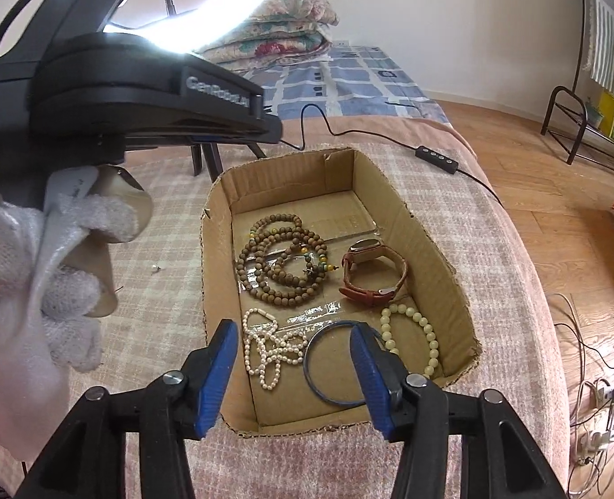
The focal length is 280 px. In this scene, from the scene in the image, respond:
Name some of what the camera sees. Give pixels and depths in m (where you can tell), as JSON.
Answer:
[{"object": "open cardboard box", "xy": [431, 237]}, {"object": "brown wooden bead necklace", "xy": [283, 258]}, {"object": "pale green bead bracelet", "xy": [415, 332]}, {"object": "dark blue bangle", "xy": [328, 366]}, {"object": "white pearl necklace", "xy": [268, 345]}, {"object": "red-brown strap", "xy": [373, 271], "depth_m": 0.257}]

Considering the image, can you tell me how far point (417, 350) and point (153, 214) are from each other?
37.5 centimetres

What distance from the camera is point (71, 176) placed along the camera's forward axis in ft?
0.212

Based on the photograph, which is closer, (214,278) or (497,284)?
(214,278)

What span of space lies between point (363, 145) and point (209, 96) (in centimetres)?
38.0

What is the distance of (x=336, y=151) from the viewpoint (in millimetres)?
297

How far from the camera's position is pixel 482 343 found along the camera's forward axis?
0.657ft

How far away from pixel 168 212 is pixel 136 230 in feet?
0.990

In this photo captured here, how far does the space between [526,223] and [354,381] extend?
895 mm

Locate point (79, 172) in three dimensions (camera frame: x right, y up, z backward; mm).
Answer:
(-77, 27, -67)

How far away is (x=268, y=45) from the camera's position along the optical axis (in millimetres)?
823

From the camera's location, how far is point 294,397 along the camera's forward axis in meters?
0.188

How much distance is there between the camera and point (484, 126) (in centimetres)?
113.8

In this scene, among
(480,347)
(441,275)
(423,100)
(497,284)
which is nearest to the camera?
(480,347)

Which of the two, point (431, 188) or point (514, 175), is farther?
point (514, 175)

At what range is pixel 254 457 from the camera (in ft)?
0.537

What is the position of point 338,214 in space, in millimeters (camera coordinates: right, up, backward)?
(35, 40, -308)

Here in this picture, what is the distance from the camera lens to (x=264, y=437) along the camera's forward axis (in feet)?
0.404
